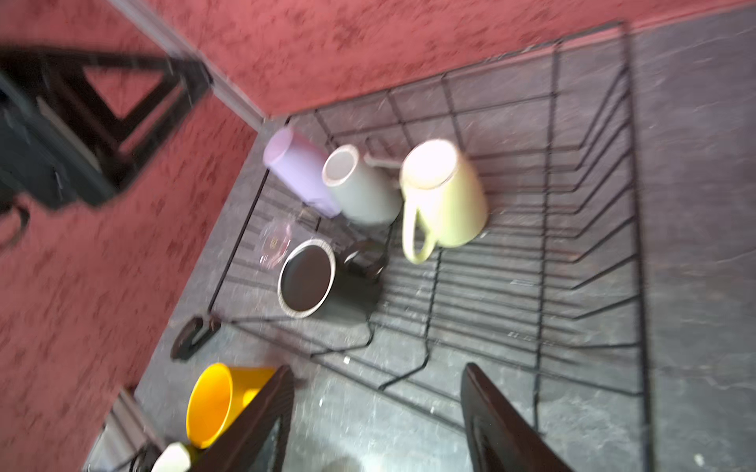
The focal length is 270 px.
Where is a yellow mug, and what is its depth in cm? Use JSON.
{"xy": [442, 189], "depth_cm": 24.5}
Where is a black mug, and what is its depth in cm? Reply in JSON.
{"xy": [329, 289], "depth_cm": 26.7}
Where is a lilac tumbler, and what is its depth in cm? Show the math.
Pixel: (292, 158)
Edges: (291, 190), (326, 153)
Size in pixels = √((326 - 291)² + (190 - 153)²) = 51 px
Actual size ≈ 7.2 cm
Distance from the camera = focal length × actual size / size in pixels = 270 × 7.2 / 51 = 38.1 cm
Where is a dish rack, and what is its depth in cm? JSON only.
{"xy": [529, 303], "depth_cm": 28.6}
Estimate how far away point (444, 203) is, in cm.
25.5
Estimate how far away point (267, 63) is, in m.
0.621
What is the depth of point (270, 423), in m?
0.077
